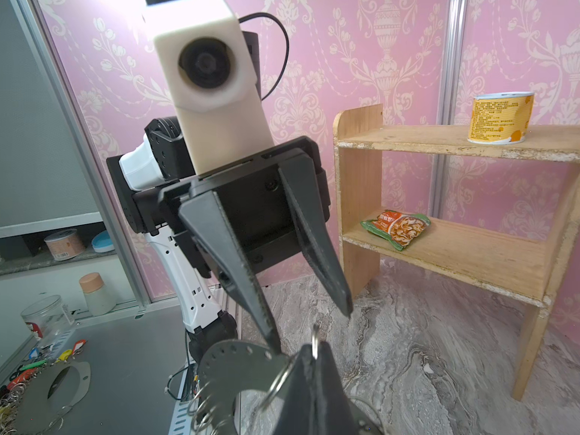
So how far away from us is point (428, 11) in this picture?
66.8 centimeters
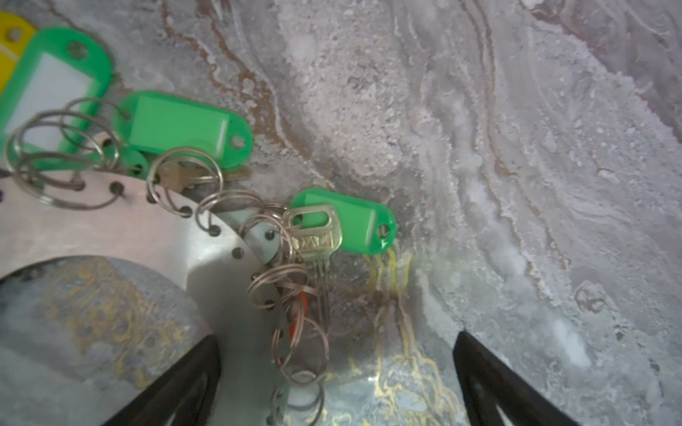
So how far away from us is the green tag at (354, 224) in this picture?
10.2 centimeters
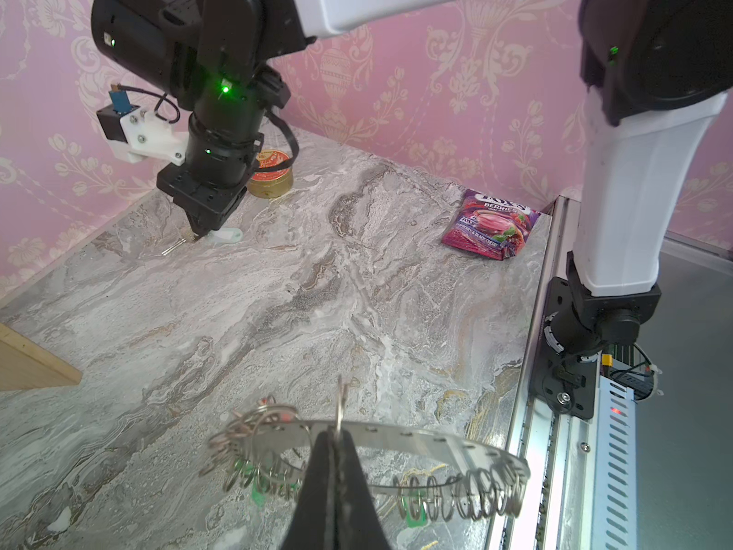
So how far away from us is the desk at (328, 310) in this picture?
46.6 centimeters
